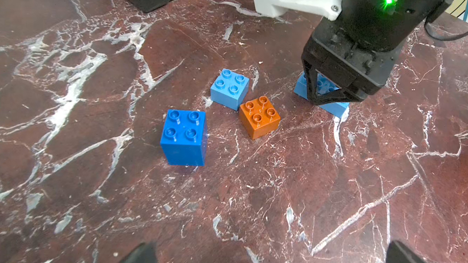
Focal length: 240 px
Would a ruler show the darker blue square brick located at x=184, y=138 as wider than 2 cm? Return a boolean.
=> true
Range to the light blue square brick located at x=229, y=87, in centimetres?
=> ~25.1 cm
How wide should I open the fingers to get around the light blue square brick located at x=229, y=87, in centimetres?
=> ~3.6 cm
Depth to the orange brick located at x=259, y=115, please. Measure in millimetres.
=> ~238 mm
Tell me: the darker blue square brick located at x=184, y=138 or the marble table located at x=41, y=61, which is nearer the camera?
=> the darker blue square brick
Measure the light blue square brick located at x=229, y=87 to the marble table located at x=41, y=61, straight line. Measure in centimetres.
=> ~20.8 cm
